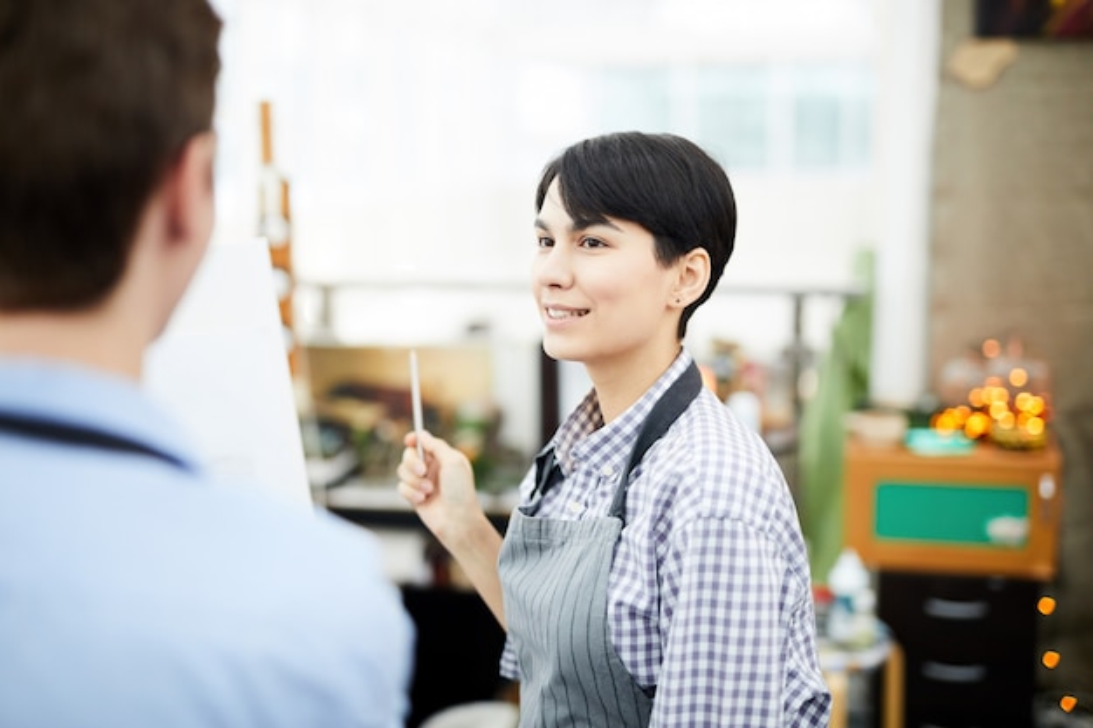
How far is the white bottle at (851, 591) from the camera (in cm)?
338.1
